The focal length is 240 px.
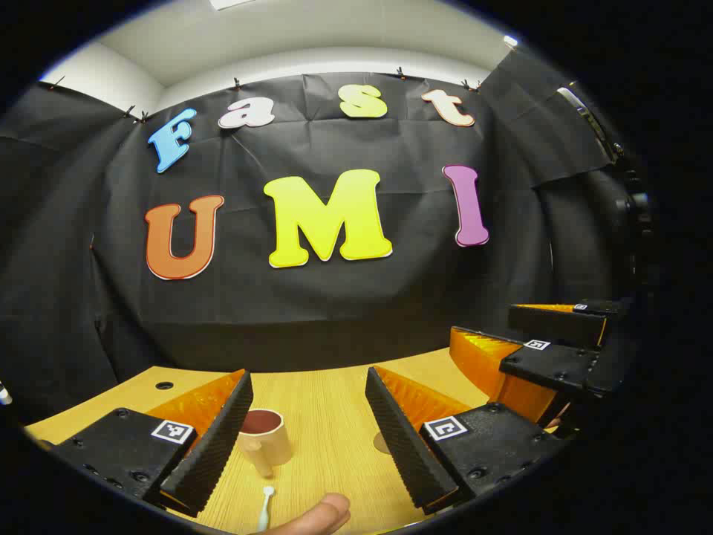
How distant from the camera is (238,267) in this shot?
593mm

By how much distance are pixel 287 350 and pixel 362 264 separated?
13.07 inches

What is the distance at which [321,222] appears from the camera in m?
0.645

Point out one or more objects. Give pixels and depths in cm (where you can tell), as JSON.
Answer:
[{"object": "white toothbrush", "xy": [264, 513]}, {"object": "beige cup", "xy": [264, 439], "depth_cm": 20.2}]

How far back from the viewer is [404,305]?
65.5cm

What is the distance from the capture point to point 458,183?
2.332 ft

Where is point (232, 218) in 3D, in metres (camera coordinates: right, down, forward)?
(-0.353, -0.169, 0.610)

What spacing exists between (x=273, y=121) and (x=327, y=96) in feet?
0.883

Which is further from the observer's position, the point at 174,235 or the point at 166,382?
the point at 174,235

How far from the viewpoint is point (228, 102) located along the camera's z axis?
65.6 cm

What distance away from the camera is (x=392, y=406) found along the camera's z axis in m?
0.095

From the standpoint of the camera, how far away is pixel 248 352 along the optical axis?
1.840 ft

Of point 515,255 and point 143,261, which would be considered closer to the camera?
point 143,261

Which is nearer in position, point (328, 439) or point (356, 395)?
point (328, 439)

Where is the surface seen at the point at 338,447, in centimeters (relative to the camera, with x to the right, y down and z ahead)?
(-1.0, 30.9, 26.2)

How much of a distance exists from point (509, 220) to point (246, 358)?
969mm

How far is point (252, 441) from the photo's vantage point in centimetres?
19.5

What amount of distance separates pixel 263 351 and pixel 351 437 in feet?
1.249
